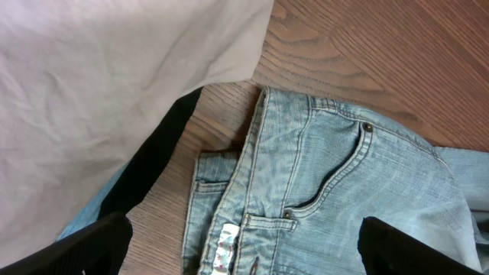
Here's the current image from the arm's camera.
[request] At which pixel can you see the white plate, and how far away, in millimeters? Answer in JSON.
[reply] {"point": null, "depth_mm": null}
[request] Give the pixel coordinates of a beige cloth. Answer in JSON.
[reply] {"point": [99, 76]}
